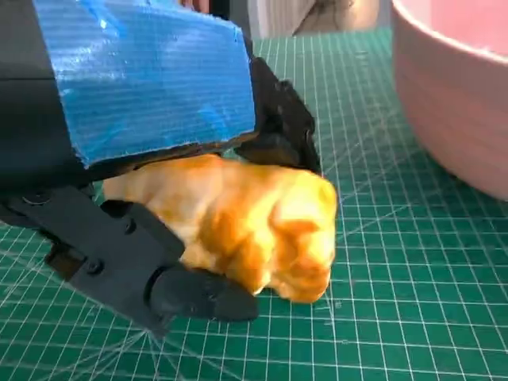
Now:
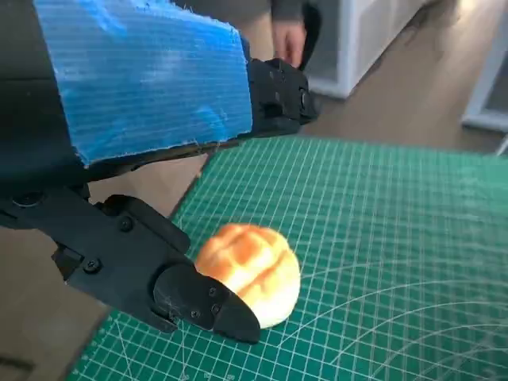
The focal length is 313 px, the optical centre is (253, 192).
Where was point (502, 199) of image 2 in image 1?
[385, 50]
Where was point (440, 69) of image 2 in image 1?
hidden
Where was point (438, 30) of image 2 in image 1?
[337, 13]
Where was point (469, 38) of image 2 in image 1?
[363, 18]
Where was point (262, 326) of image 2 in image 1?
hidden
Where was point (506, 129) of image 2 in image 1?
hidden
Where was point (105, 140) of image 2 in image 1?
on the gripper
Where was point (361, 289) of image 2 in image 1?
hidden
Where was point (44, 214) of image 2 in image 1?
on the gripper
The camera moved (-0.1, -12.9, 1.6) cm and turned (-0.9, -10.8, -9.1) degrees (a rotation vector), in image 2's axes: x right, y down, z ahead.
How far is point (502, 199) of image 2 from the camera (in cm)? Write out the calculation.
Match in image 1: (385, 50)
Lens distortion: small
Corrected for the turn = (385, 50) rotated by (0.9, 10.8, 9.1) degrees = (488, 58)
Disparity in y = 58 − 199 = -141 px
Pixels from centre = 58 − 192 = -134 px
Depth = (focal length × move down − pixels from centre × move ahead) ÷ disparity = (313 × (-12.9) − (-134) × 1.6) ÷ (-141) = (-4037.7 − (-214.4)) ÷ (-141) = -3823.3 ÷ (-141) = 27.1 cm
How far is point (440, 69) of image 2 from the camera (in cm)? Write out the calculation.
Match in image 1: hidden, so can't triangulate
Depth ≈ 180.2 cm
